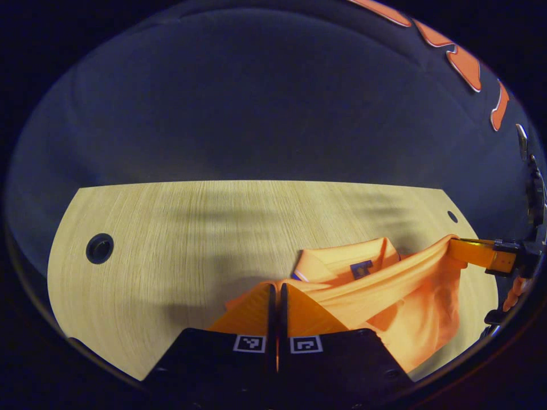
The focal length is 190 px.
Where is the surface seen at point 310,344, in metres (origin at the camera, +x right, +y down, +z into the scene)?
(0.015, 0.066, 0.054)

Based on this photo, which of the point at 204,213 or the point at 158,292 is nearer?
the point at 158,292

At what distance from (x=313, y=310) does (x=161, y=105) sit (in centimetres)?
26.9

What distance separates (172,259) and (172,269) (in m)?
0.01

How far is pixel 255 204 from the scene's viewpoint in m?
0.27

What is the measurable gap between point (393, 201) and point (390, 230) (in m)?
0.10

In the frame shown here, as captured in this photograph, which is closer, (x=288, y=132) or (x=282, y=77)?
(x=282, y=77)

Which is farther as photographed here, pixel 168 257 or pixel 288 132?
pixel 288 132

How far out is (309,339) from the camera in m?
0.06

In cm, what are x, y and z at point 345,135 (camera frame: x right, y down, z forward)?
(10.6, -11.9, 23.9)

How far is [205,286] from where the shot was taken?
16.9 cm

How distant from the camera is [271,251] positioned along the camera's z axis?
0.708ft

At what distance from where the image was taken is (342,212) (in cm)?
28.8

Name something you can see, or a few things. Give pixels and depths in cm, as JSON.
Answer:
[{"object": "orange polo shirt", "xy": [397, 296], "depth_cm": 17.4}]

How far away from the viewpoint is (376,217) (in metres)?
0.29

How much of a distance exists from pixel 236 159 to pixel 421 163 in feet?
1.31

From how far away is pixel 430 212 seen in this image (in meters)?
0.35

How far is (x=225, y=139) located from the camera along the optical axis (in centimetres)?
22.2
